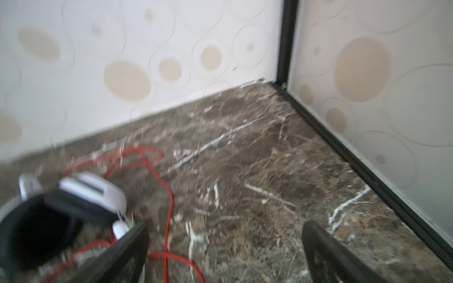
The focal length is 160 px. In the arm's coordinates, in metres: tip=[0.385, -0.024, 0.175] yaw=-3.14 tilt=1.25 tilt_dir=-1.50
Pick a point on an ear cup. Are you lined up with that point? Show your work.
Ear cup: at (38, 231)
Going straight down, the gripper lands at: (248, 271)
Error right in the image ≈ -0.275 m
Error up in the image ≈ 0.040 m
Image right, in the arm's axes = (cos(yaw), sin(yaw)) = (cos(-3.14), sin(-3.14)) = (-1.000, -0.002)
Image up, in the arm's axes = (-sin(yaw), cos(yaw)) = (0.002, -1.000)
Move = error right · image right + error up · image up = -0.275 · (-1.000, -0.002) + 0.040 · (0.002, -1.000) = (0.275, -0.039) m
Goal = tip + move = (0.385, -0.024) + (0.275, -0.039) = (0.660, -0.063) m
Length of the move = √(0.275² + (-0.039)²) = 0.278 m
Lined up (within 0.02 m)? 0.278 ≥ 0.02, so no
